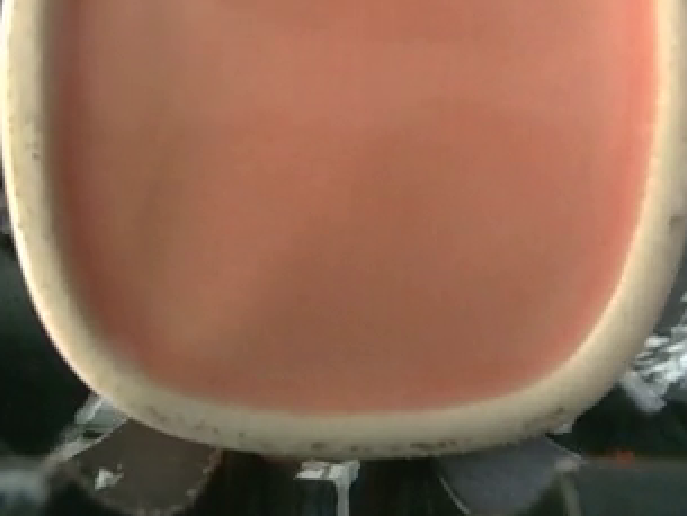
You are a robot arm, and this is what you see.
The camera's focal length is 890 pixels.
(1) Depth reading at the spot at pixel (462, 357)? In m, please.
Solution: 0.077
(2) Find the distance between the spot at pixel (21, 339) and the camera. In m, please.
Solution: 0.234
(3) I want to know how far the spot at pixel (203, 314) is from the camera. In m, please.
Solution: 0.076
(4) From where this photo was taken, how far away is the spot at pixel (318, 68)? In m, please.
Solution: 0.072
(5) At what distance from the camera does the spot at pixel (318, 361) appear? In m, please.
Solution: 0.077
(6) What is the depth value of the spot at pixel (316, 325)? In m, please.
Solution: 0.076
